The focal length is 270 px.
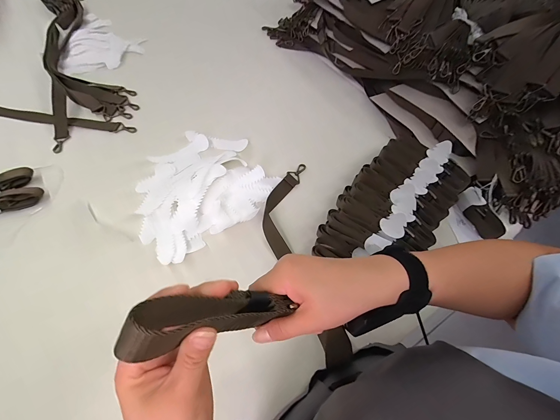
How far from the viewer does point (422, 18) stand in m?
0.737

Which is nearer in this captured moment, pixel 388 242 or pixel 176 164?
pixel 388 242

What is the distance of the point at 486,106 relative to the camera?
64.3cm

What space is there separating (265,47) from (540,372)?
113.5 centimetres

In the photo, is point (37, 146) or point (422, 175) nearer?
point (422, 175)

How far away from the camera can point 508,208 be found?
2.129 ft

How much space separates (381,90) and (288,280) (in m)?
0.827

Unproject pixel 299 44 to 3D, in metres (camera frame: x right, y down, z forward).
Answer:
(0.073, -0.617, 1.009)

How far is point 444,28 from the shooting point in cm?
65.7

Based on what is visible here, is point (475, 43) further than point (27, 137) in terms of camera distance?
No

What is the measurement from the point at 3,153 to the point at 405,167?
3.414 feet

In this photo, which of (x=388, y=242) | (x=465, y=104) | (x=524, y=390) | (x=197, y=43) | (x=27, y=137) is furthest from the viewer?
(x=197, y=43)

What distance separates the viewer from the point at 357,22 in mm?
836

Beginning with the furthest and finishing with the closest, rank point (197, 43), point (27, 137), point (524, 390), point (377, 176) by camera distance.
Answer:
point (197, 43) → point (27, 137) → point (377, 176) → point (524, 390)

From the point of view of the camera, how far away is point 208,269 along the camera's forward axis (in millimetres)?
590

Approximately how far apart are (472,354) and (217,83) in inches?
39.25

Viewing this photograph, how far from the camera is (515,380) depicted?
0.202 m

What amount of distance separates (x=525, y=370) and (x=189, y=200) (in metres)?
0.594

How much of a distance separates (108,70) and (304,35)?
706 mm

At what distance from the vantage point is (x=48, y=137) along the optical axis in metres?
0.766

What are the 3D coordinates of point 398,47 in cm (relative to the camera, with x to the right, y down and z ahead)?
(34.4, -47.2, 78.6)

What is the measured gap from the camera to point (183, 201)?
0.625 m

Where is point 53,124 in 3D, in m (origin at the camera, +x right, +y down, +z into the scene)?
(-0.660, -0.247, 0.789)
